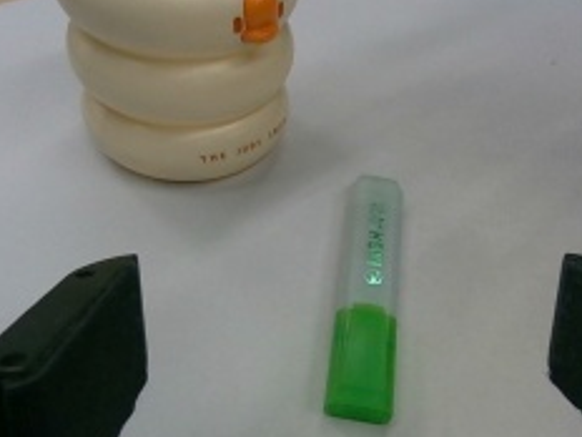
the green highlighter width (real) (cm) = 2.1
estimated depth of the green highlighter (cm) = 19.0
